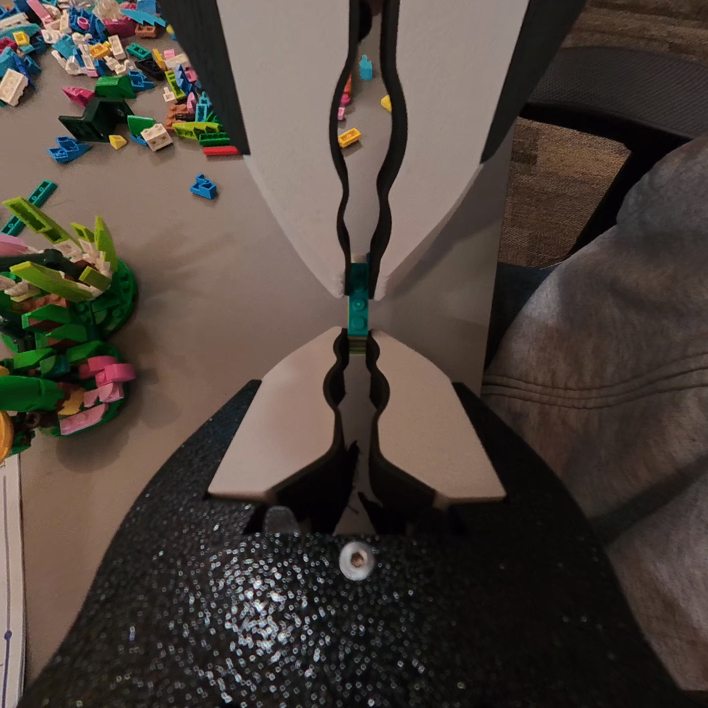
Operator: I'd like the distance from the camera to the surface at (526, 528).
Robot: 5.8 centimeters
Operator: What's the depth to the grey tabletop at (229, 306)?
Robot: 18.4 centimeters
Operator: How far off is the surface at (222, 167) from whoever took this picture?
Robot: 21.5 centimeters
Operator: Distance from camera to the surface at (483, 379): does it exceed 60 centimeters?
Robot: no
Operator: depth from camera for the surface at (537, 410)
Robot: 21.2 centimeters
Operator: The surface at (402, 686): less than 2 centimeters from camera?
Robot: no
